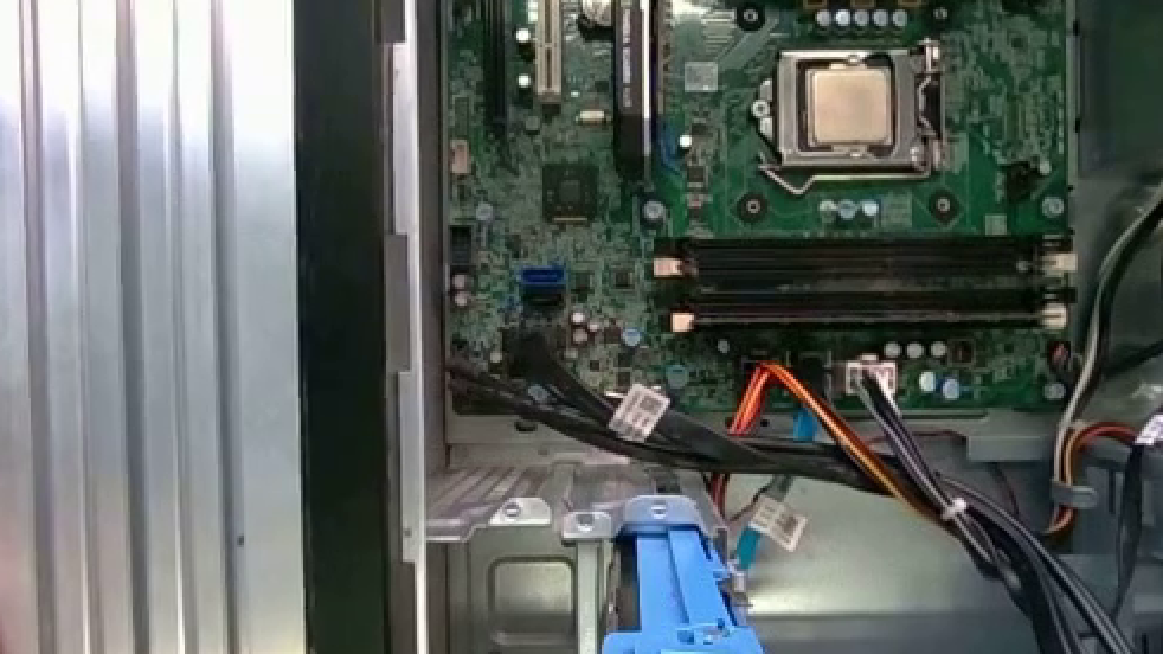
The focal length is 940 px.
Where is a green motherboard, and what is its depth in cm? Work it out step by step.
Pixel: (756, 41)
Opposite edges: (446, 101), (1067, 101)
Apparent size = 1067 - 446 = 621 px
Real size ~ 24.3 cm
Depth = focal length * real size / apparent size = 940 * 24.3 / 621 = 36.8 cm
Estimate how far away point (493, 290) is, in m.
0.364
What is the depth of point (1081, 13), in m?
0.373
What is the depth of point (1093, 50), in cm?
36.3
